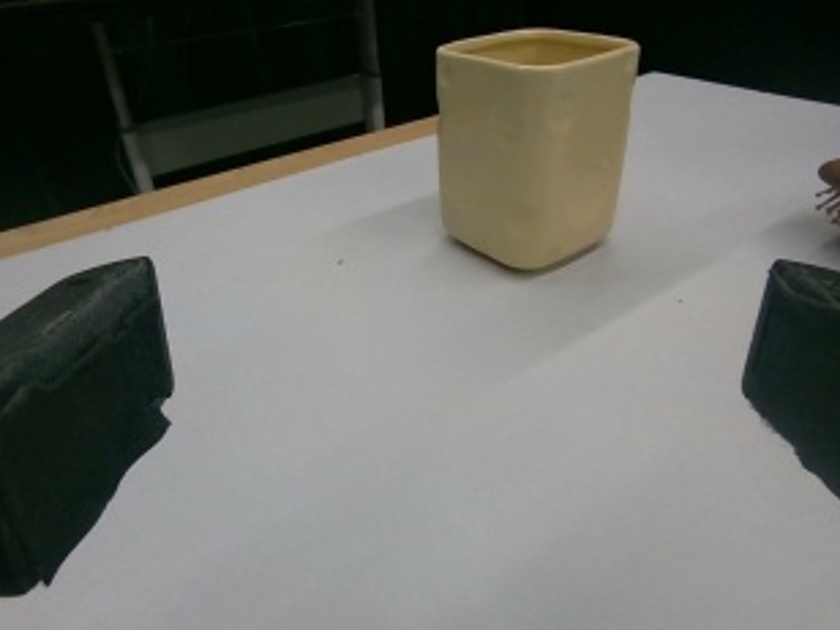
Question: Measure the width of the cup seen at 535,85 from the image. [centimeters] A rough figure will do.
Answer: 10 centimeters

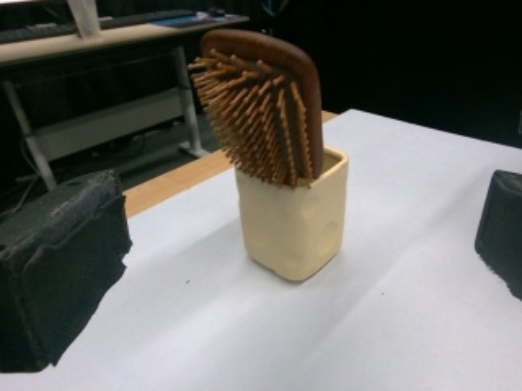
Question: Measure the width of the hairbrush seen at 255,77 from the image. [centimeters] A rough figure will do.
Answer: 8 centimeters

